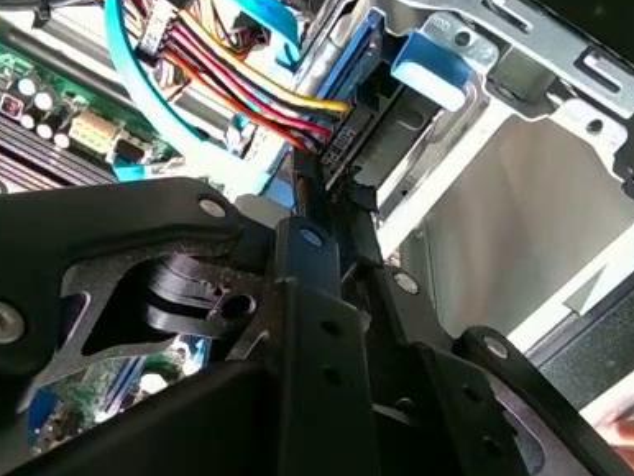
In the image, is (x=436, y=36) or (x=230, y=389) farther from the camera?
(x=436, y=36)

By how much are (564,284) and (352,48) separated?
0.254 ft

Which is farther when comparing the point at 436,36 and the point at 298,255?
the point at 436,36

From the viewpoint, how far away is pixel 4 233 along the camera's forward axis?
0.082m

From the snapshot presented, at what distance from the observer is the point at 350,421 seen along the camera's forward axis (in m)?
0.078

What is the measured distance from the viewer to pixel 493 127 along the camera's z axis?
155 mm

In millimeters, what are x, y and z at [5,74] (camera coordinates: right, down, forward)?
(-152, -80, 308)

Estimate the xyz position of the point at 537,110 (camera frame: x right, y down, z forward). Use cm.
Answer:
(5.0, -2.9, 15.1)

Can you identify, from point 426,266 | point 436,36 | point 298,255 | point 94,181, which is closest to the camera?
point 298,255

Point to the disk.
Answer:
[375,71]

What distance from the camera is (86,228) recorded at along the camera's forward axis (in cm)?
9.1

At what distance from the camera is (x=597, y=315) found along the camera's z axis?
0.160 meters

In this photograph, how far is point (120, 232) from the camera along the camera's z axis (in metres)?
0.094

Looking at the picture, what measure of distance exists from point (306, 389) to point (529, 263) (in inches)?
6.45

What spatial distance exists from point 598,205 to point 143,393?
0.327 m

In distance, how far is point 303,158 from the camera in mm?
158

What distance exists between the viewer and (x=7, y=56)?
30.2 centimetres

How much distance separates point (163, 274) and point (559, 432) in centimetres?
7.0
